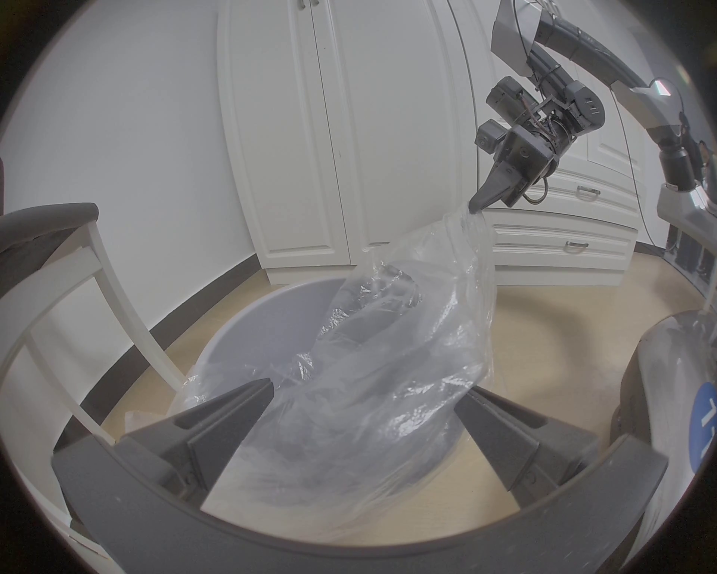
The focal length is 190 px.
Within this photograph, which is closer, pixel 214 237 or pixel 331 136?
pixel 331 136

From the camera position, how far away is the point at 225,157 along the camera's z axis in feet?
2.28

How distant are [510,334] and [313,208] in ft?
2.22

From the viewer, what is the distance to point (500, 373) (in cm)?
31.9

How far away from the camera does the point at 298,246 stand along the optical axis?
2.222ft

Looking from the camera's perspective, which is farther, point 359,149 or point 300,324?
point 359,149

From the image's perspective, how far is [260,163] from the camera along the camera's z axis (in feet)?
1.77

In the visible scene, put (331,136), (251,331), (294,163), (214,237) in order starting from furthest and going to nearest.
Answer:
(214,237) > (294,163) > (331,136) > (251,331)

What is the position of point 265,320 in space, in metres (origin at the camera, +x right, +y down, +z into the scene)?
(-0.110, 0.038, 0.215)

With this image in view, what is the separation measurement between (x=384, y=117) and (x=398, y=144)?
84mm

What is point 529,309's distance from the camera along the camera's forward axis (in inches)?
17.91

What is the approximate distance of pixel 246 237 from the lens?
90.7 centimetres

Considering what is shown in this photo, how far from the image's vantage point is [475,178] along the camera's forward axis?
432 mm

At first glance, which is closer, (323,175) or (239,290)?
(323,175)

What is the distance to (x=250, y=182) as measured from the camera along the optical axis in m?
0.58

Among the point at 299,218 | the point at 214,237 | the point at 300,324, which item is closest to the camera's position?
the point at 300,324

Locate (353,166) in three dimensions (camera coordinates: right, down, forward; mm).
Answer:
(-13, -350, 498)

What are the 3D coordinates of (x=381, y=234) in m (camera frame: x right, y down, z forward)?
(0.074, -0.167, 0.588)

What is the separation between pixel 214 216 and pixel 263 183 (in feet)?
1.11

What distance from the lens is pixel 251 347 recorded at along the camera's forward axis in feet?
0.64

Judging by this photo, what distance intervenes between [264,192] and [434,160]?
21.78 inches

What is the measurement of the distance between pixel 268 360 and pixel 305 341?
2.22 inches

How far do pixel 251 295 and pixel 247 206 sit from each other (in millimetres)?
367
